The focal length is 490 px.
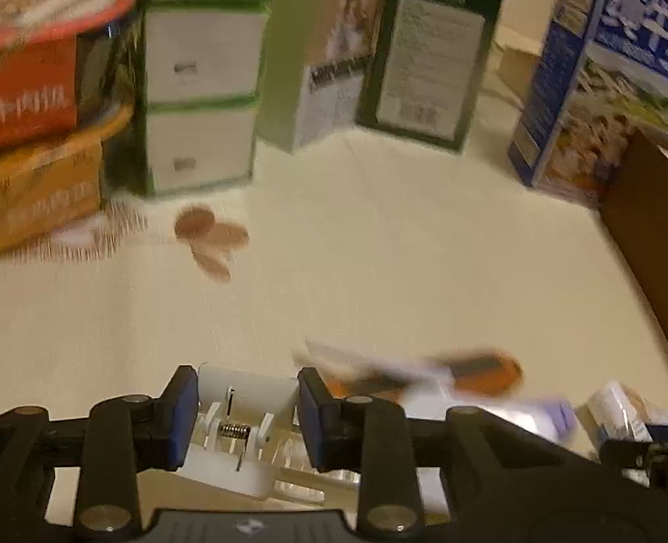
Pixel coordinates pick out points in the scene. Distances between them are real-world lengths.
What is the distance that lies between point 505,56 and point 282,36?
62.9 centimetres

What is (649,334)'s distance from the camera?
0.389 m

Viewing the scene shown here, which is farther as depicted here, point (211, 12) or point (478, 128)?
point (478, 128)

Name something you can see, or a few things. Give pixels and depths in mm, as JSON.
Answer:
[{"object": "dark green box", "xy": [427, 66], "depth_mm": 499}, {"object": "blue milk carton", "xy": [623, 79], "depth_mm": 434}, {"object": "knife", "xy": [473, 371], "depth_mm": 293}, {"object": "white-green box", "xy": [315, 73], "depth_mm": 440}]

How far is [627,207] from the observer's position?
47.8cm

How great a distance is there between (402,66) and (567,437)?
1.324ft

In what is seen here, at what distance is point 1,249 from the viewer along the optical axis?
0.976ft

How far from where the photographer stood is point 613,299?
414 mm

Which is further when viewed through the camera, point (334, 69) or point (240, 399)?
point (334, 69)

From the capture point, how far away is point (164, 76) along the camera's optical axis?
31.8 cm

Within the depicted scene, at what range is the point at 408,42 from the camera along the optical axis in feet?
1.590

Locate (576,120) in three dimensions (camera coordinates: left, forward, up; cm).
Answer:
(-27.3, 47.3, 15.9)

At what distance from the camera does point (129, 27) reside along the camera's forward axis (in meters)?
0.278

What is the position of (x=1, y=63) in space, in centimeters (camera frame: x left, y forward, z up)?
(18.4, 21.1, 12.0)

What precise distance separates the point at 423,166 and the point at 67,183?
0.359m

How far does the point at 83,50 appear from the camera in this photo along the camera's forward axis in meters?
0.245

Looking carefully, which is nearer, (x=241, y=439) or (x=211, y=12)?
(x=241, y=439)

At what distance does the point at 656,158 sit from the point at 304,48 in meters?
0.384
